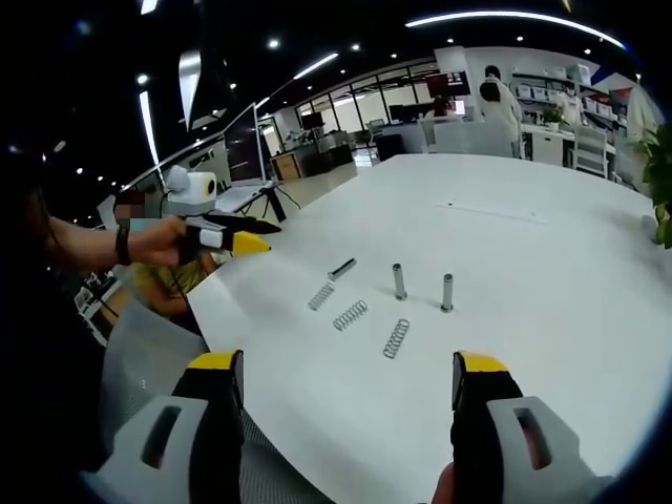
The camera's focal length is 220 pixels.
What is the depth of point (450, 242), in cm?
38.5
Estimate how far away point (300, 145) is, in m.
4.68
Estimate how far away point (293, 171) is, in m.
4.86
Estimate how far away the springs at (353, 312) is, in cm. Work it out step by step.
True size ~ 5.6 cm
Endpoints: (335, 327), (365, 303)
Size in pixels = sqrt((365 - 335)**2 + (327 - 303)**2) = 38 px
Distance = focal length * true size / size in pixels = 220 * 5.6 / 38 = 32.4 cm
